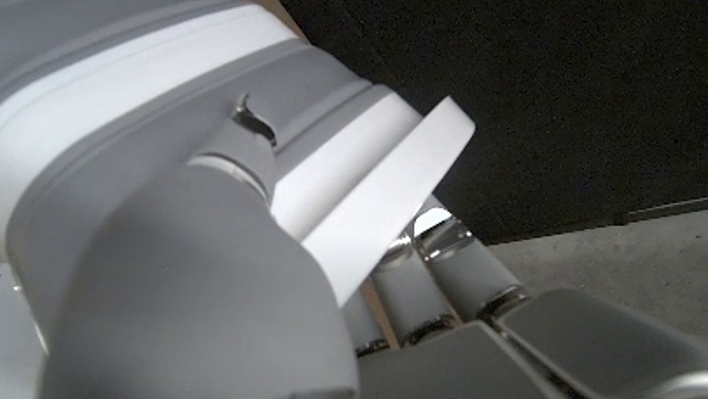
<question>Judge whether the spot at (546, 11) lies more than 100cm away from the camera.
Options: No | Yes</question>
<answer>No</answer>
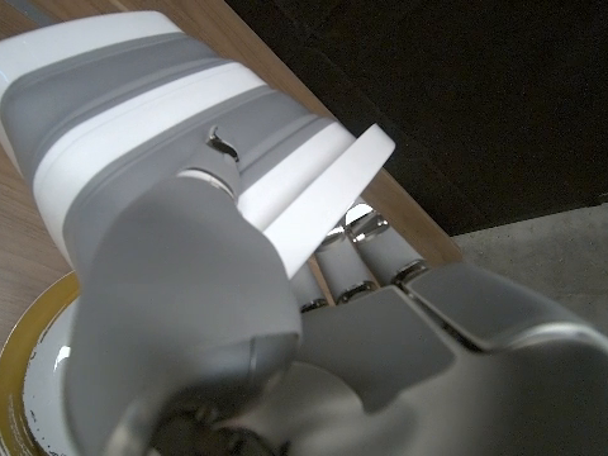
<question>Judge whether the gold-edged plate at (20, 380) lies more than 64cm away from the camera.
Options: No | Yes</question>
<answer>No</answer>
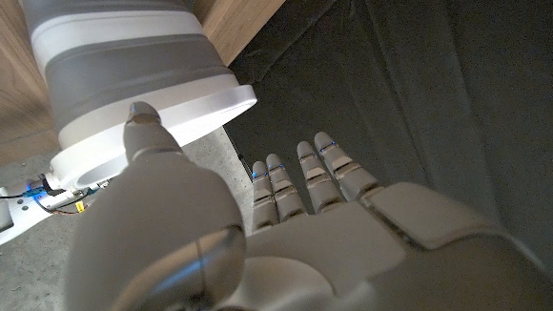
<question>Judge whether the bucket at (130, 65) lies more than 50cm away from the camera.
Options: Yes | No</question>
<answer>No</answer>
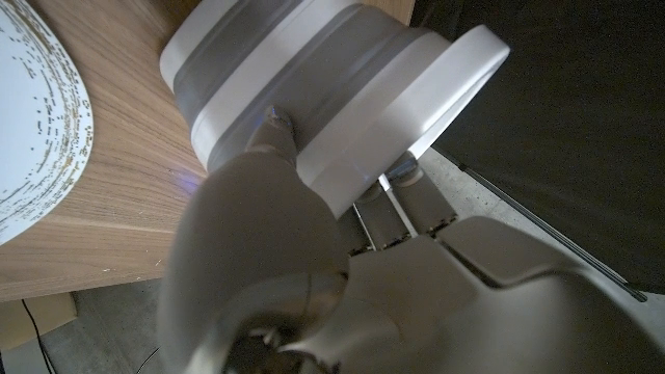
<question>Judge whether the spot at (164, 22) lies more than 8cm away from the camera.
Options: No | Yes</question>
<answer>Yes</answer>
